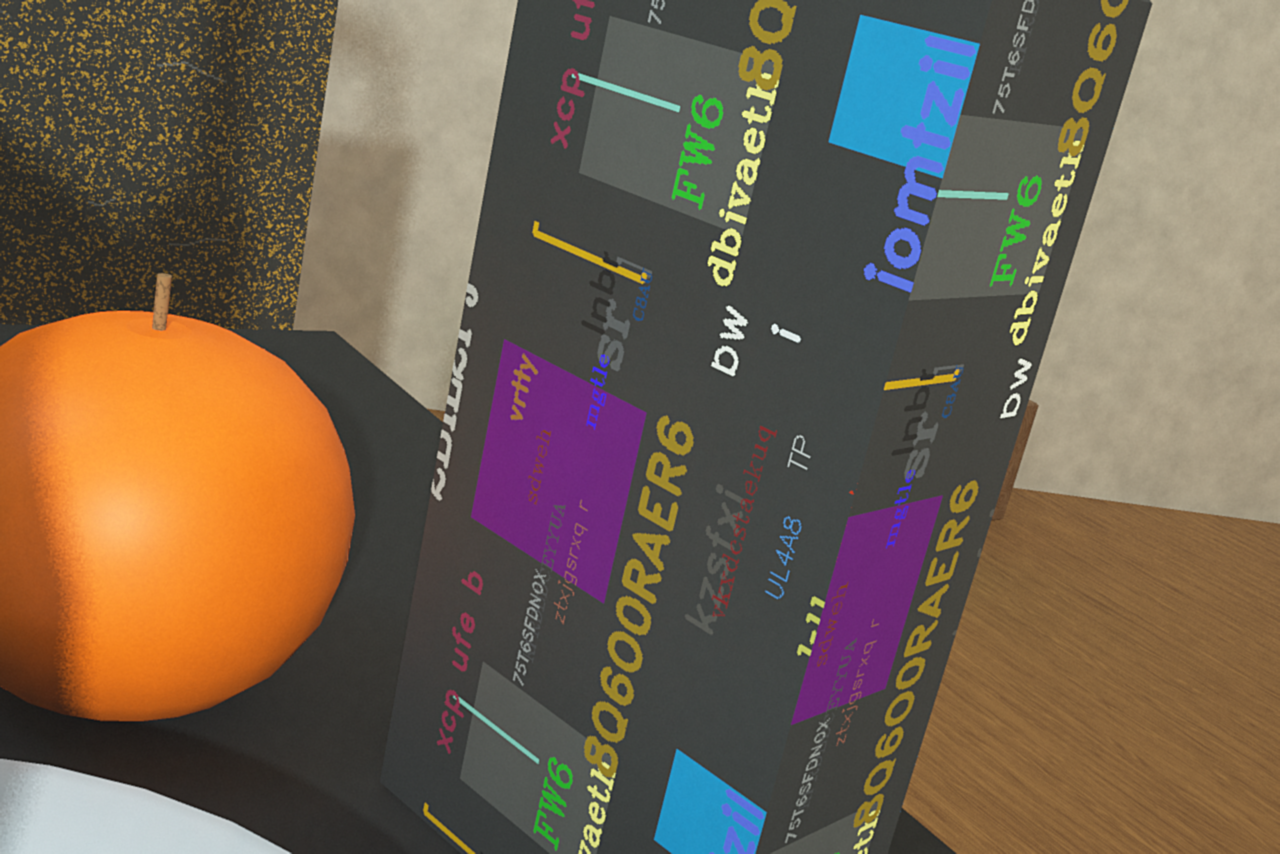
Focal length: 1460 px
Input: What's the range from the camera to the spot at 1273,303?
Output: ~2.93 m
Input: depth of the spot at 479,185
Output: ~2.55 m
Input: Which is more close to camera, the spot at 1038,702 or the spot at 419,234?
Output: the spot at 1038,702
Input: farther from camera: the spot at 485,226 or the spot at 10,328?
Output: the spot at 10,328
